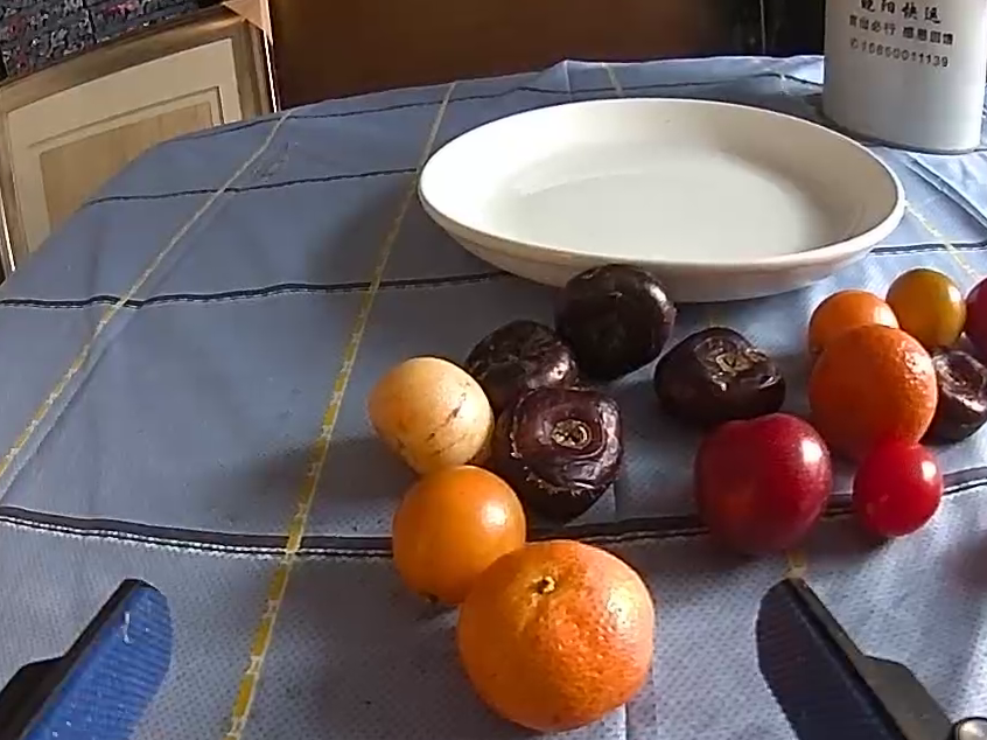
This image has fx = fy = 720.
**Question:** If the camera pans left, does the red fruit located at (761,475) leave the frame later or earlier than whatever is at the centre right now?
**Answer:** earlier

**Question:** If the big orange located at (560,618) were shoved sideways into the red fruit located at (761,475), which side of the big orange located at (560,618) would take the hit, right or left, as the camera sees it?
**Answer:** right

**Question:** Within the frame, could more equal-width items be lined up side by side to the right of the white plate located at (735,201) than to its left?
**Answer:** no

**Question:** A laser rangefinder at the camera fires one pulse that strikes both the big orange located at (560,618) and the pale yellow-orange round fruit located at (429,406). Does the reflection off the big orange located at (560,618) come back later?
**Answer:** no

